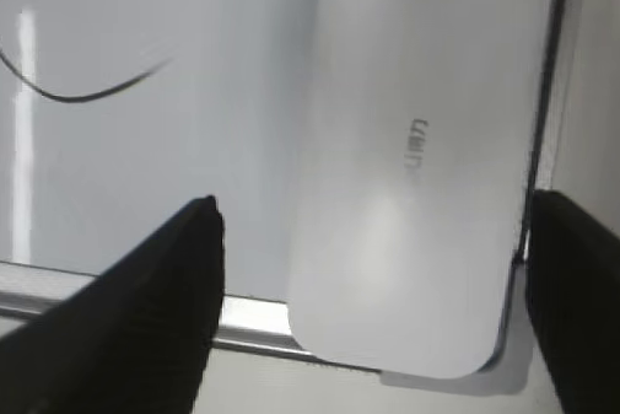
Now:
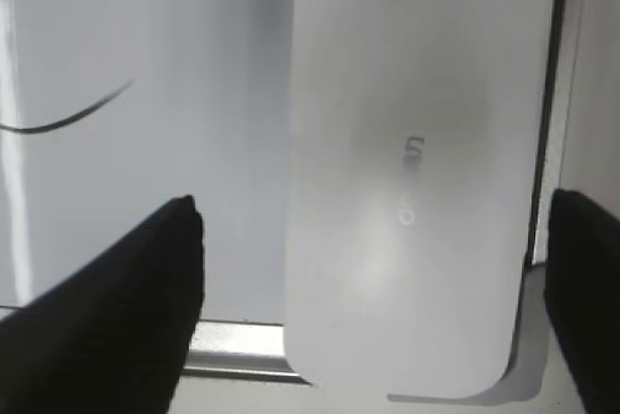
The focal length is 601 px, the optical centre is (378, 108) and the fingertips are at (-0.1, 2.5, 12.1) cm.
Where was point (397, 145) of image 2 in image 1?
[402, 128]
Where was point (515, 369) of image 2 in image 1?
[502, 360]
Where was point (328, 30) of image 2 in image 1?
[348, 19]
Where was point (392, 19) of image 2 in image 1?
[406, 13]
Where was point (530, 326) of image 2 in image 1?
[520, 321]
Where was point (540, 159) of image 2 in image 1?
[534, 158]
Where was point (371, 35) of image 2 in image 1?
[386, 26]
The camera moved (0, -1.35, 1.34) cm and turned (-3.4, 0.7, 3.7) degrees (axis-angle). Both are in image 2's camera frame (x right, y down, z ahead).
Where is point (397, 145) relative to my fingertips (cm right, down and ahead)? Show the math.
Match in image 1: (402, 128)
Lens distortion: small
Without the rotation = (402, 128) rotated by (3.4, -0.7, -3.7) degrees = (395, 91)
Parallax in y = 91 - 145 = -54 px
Pixels from centre = 91 - 108 = -17 px
Depth = (focal length · move down - pixels from centre · move ahead) / parallax = (601 · (-1.35) - (-17) · 1.34) / (-54) = (-811.35 - (-22.78)) / (-54) = -788.57 / (-54) = 14.6 cm
Right of the camera = (x - centre x) · depth / focal length = (397 - 378) · 14.6 / 601 = 0.5 cm
Down from the camera = (y - centre y) · depth / focal length = (145 - 108) · 14.6 / 601 = 0.9 cm
From the fingertips = (right, down, depth) - fingertips = (0.5, 0.9, 14.6) - (-0.1, 2.5, 12.1) = (0.6, -1.6, 2.5) cm
If I closed now, would that point be between the fingertips? no
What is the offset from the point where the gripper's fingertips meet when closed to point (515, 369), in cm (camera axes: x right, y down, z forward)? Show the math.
Match in image 1: (502, 360)
Lens distortion: small
Without the rotation = (502, 360) rotated by (3.4, -0.7, -3.7) degrees = (506, 310)
Parallax in y = 310 - 369 = -59 px
Pixels from centre = 310 - 108 = 202 px
Depth = (focal length · move down - pixels from centre · move ahead) / parallax = (601 · (-1.35) - 202 · 1.34) / (-59) = (-811.35 - 270.68) / (-59) = -1082.03 / (-59) = 18.3 cm
Right of the camera ≈ 4.1 cm
Down from the camera ≈ 7.8 cm
From the fingertips = (right, down, depth) - fingertips = (4.1, 7.8, 18.3) - (-0.1, 2.5, 12.1) = (4.2, 5.3, 6.2) cm
If I closed now, would that point be between the fingertips? no
